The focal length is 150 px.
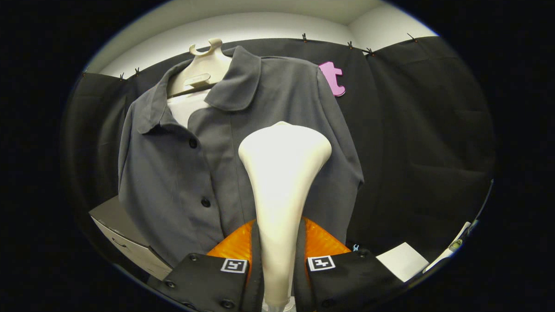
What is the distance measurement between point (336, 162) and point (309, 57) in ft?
3.27

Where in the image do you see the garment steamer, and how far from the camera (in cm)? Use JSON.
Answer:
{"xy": [281, 189], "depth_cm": 12.3}

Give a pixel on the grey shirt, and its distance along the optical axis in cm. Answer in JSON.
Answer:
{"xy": [237, 171], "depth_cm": 19.3}

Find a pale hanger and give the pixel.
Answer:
(203, 69)

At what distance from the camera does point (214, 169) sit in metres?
0.19

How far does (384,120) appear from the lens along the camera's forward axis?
86.3cm

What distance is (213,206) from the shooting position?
0.18m

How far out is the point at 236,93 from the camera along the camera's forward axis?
184mm

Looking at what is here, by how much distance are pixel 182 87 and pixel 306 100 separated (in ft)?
0.71

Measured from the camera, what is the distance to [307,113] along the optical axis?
0.19m

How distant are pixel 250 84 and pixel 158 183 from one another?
239 millimetres

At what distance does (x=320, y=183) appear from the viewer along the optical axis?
19.0 centimetres

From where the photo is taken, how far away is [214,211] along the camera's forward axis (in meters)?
0.18

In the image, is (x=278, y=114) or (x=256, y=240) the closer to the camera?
(x=256, y=240)

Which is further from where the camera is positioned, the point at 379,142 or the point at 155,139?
the point at 379,142

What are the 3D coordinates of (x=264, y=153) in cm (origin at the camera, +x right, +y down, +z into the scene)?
(-1.2, -0.3, 13.9)

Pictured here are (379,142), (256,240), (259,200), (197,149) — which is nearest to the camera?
(256,240)

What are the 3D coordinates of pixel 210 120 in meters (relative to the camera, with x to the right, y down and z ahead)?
(-0.092, -0.056, 0.184)

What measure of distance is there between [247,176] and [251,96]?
0.415 feet

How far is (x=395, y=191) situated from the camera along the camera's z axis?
30.65 inches
